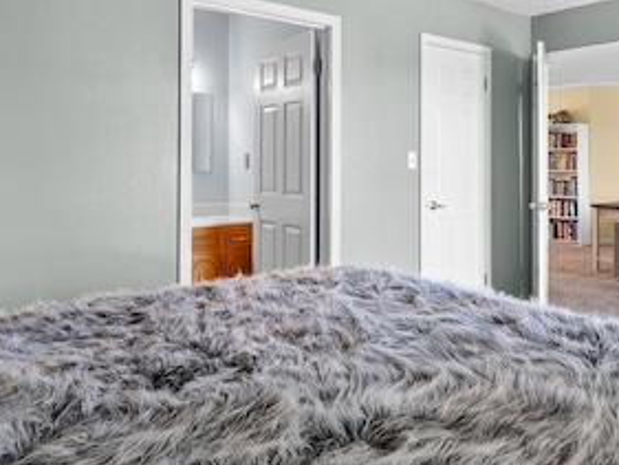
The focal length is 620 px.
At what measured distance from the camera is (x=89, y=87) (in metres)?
2.96

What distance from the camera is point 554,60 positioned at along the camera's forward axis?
4.28 m

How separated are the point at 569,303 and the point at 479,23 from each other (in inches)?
100

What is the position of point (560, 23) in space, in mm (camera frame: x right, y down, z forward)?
(1913, -1592, 4268)

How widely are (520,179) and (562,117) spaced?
14.6ft

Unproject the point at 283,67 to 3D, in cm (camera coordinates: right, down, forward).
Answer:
(-15, -108, 400)

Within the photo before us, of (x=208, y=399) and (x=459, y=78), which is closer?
(x=208, y=399)

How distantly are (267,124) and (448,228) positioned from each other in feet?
4.69

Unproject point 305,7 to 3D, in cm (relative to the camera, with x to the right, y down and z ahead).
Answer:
(-1, -130, 350)

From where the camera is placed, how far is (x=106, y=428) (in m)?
1.05

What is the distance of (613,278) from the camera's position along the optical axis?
6.04m

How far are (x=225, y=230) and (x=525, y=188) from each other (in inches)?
89.5

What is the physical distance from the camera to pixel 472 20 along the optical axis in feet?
13.8

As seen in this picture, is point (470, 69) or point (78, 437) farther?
point (470, 69)

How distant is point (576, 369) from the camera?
3.87ft

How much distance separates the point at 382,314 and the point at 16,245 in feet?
6.05

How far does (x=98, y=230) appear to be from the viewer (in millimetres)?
3043

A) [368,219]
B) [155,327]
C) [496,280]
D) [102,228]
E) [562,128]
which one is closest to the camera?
[155,327]

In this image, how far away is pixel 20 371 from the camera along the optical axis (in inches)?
50.8

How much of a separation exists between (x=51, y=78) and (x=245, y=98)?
232 cm

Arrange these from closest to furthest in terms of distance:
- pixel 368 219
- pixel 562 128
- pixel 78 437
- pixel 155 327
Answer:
pixel 78 437 → pixel 155 327 → pixel 368 219 → pixel 562 128

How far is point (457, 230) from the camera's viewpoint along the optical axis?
4289 millimetres
